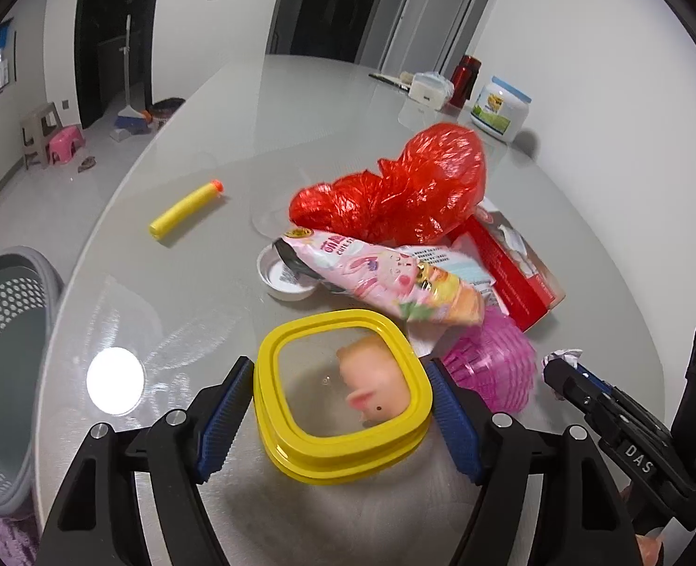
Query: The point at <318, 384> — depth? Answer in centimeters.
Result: 15 cm
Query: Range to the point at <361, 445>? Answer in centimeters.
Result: 8 cm
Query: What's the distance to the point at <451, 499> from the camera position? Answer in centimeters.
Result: 12 cm
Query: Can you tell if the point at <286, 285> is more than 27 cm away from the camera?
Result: no
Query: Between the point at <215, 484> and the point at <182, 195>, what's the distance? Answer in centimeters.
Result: 21 cm
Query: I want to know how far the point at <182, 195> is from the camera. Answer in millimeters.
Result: 205 mm
